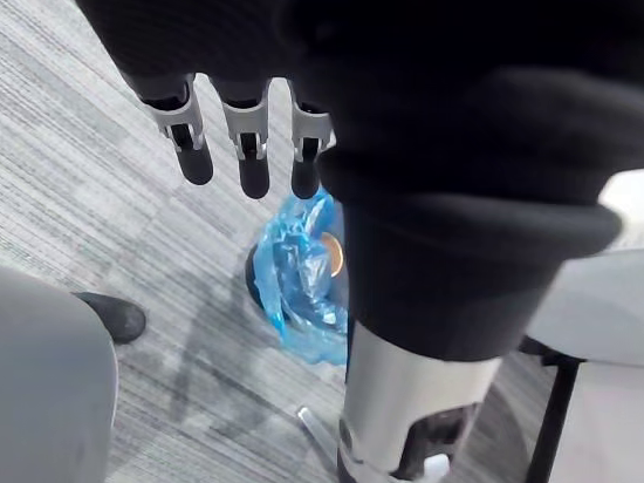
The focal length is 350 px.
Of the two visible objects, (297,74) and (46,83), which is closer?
(297,74)

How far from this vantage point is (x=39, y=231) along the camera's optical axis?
0.49m

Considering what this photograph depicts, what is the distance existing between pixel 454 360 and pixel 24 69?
677mm

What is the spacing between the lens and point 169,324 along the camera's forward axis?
556mm

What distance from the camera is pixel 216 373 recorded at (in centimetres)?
58.1

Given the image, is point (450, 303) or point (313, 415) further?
point (313, 415)

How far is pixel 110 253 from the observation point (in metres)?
0.53

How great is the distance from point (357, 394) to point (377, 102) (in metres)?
0.06

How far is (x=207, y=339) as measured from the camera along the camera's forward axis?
581 mm

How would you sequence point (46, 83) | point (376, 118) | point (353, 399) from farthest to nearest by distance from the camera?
1. point (46, 83)
2. point (353, 399)
3. point (376, 118)

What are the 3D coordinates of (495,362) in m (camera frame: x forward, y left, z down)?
(0.074, -0.036, 0.025)

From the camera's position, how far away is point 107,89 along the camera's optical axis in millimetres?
547

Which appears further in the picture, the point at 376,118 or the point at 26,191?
the point at 26,191

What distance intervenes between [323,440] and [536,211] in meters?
0.71

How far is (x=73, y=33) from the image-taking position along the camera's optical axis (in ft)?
1.75

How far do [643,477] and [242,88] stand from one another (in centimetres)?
110.0

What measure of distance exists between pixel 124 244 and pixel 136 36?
538mm

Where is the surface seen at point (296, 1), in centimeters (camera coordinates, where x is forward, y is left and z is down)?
(5.3, 0.4, -3.6)

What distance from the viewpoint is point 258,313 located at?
2.054 ft

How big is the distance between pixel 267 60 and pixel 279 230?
0.33 m

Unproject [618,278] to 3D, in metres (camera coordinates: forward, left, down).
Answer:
(0.487, -0.410, 0.051)

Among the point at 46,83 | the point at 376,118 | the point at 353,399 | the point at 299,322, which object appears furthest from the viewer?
the point at 46,83

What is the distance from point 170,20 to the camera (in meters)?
0.07
